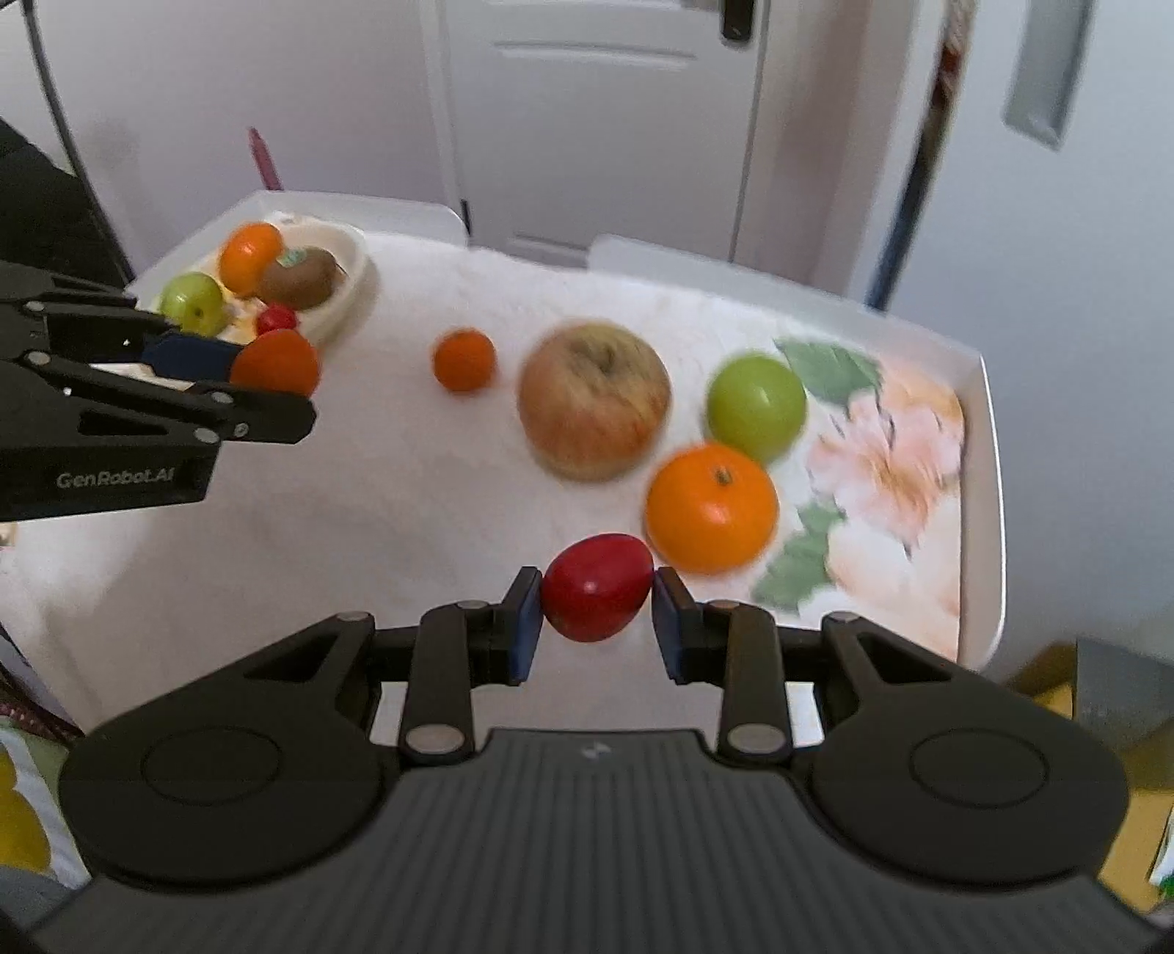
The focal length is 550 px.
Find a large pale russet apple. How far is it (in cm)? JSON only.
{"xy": [593, 389], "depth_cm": 22.3}
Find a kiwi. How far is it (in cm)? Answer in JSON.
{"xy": [299, 279], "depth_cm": 32.9}
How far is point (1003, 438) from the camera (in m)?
0.39
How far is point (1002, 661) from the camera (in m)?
0.63
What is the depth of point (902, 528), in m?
0.24
